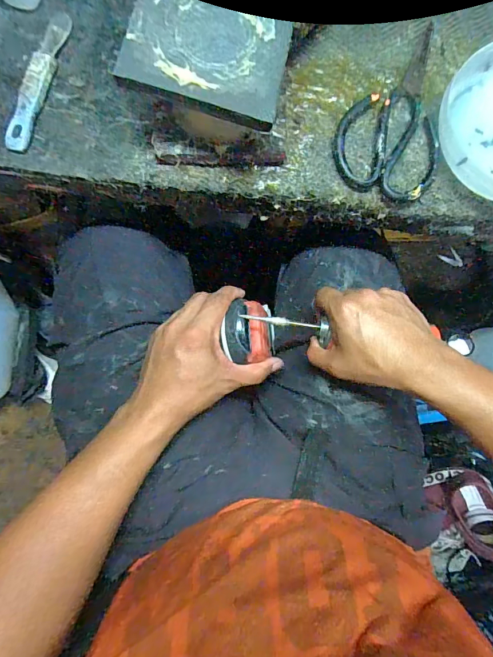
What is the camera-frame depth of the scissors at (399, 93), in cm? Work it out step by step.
Edges: (431, 22), (351, 188)
True size across the line of sight ≈ 17.7 cm
Apparent size = sqrt((431 - 351)^2 + (188 - 22)^2) = 184 px
Focal length ≈ 370 px
Depth = focal length * true size / apparent size = 370 * 17.7 / 184 = 35.6 cm
